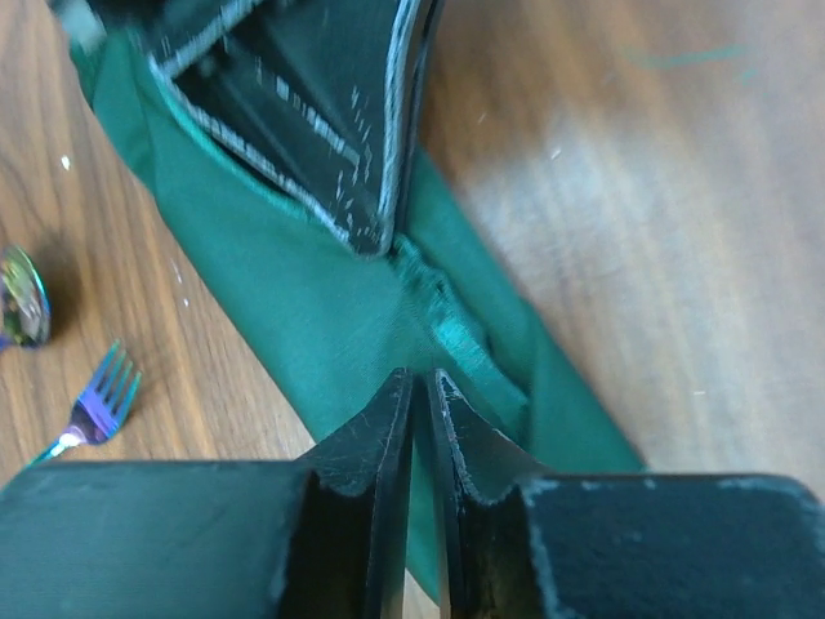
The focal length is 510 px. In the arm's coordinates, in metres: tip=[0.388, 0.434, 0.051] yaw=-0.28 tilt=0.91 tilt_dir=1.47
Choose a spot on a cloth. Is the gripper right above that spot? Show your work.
Cloth: at (330, 319)
Spot straight below the gripper: (420, 377)
Gap right in the picture ≈ -0.031 m
Gap up in the picture ≈ 0.017 m
Picture right, in the arm's axes = (cos(yaw), sin(yaw)) = (cos(-0.28), sin(-0.28)) = (0.961, -0.276)
Picture up, in the arm's axes = (-sin(yaw), cos(yaw)) = (0.276, 0.961)
Move = gap right × picture right + gap up × picture up = -0.031 × (0.961, -0.276) + 0.017 × (0.276, 0.961) = (-0.025, 0.025) m
Target = tip + move = (0.388, 0.434) + (-0.025, 0.025) = (0.363, 0.459) m
Length of the move = √((-0.025)² + 0.025²) = 0.035 m
Lined up (within 0.02 m)? 0.035 ≥ 0.02, so no
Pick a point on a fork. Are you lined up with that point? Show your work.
Fork: at (101, 406)
Spot straight below the gripper: (420, 377)
Gap right in the picture ≈ -0.143 m
Gap up in the picture ≈ -0.019 m
Picture right, in the arm's axes = (cos(yaw), sin(yaw)) = (cos(-0.28), sin(-0.28)) = (0.961, -0.276)
Picture up, in the arm's axes = (-sin(yaw), cos(yaw)) = (0.276, 0.961)
Move = gap right × picture right + gap up × picture up = -0.143 × (0.961, -0.276) + (-0.019) × (0.276, 0.961) = (-0.143, 0.021) m
Target = tip + move = (0.388, 0.434) + (-0.143, 0.021) = (0.245, 0.455) m
Length of the move = √((-0.143)² + 0.021²) = 0.145 m
Lined up (within 0.02 m)? 0.145 ≥ 0.02, so no
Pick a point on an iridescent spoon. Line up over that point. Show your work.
Iridescent spoon: at (23, 302)
Spot straight below the gripper: (420, 377)
Gap right in the picture ≈ -0.171 m
Gap up in the picture ≈ 0.025 m
Picture right, in the arm's axes = (cos(yaw), sin(yaw)) = (cos(-0.28), sin(-0.28)) = (0.961, -0.276)
Picture up, in the arm's axes = (-sin(yaw), cos(yaw)) = (0.276, 0.961)
Move = gap right × picture right + gap up × picture up = -0.171 × (0.961, -0.276) + 0.025 × (0.276, 0.961) = (-0.157, 0.071) m
Target = tip + move = (0.388, 0.434) + (-0.157, 0.071) = (0.231, 0.505) m
Length of the move = √((-0.157)² + 0.071²) = 0.172 m
Lined up before the move (within 0.02 m)? 0.172 ≥ 0.02, so no
